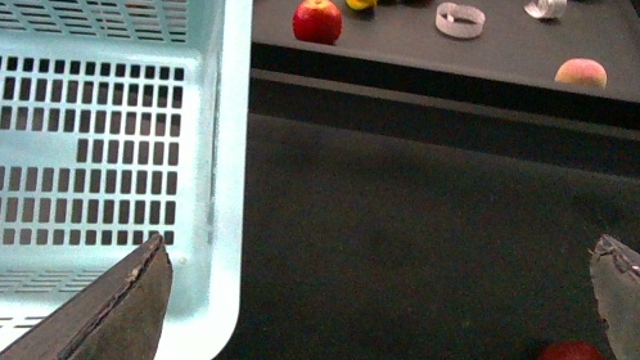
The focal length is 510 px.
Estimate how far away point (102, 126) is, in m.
0.47
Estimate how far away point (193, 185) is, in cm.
46.2
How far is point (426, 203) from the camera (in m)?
0.66
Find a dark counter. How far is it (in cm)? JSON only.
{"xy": [405, 244], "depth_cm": 61.0}
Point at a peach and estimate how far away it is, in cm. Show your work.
Pixel: (581, 73)
Endpoints: (559, 69), (607, 75)
Span in pixels = sqrt((607 - 559)^2 + (75 - 69)^2) = 48 px
Real span ≈ 7.5 cm
Depth = focal length * real span / span in pixels = 510 * 7.5 / 48 = 79.7 cm
